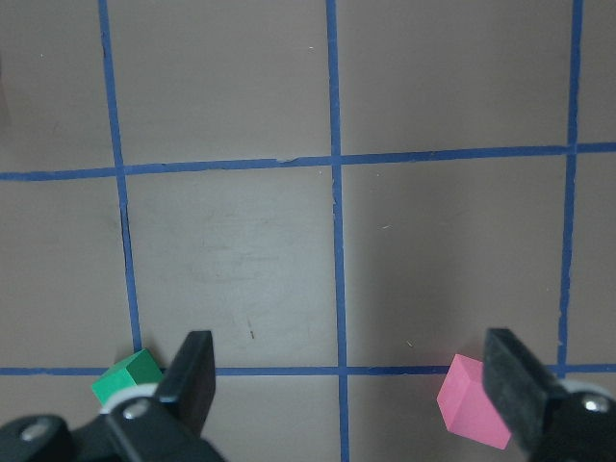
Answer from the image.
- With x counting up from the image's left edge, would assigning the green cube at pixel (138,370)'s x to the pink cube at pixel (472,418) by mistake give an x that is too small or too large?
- too small
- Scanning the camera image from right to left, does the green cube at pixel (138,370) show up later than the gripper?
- yes
